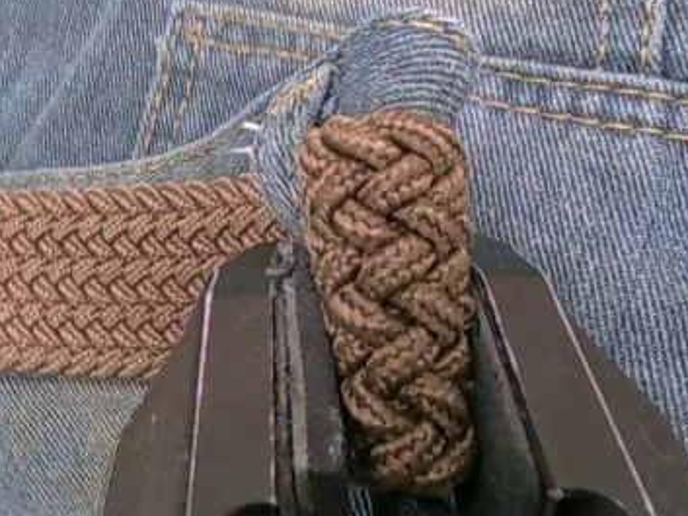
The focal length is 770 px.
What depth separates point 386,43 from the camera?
0.092 metres

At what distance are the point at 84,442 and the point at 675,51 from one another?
0.324ft

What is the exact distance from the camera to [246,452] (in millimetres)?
61

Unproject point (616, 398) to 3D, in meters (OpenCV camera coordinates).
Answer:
(0.023, 0.012, 0.067)

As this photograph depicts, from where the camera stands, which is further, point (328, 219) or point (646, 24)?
point (646, 24)

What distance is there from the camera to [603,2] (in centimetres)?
11.4

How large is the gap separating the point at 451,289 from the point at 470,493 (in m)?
0.019

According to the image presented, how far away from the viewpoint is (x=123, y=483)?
0.203 feet

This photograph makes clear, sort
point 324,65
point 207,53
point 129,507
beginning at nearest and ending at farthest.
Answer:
point 129,507
point 324,65
point 207,53

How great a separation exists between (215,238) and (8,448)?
0.142 feet

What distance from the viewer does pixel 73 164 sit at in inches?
5.75

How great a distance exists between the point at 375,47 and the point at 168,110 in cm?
6.2

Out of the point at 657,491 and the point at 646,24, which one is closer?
the point at 657,491

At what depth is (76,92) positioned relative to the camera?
0.152 metres

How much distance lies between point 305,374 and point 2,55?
5.37 inches

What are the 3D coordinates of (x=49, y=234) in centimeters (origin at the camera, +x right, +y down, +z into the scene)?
(-4.3, -0.3, 11.1)

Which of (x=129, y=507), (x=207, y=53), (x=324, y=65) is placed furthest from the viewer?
(x=207, y=53)

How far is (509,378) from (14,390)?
0.077m

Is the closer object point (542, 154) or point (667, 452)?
point (667, 452)

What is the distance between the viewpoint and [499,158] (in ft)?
0.372

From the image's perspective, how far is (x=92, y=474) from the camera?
106 mm

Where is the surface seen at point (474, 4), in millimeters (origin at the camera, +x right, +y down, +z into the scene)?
(21, -41, 124)

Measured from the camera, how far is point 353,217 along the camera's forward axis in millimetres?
75
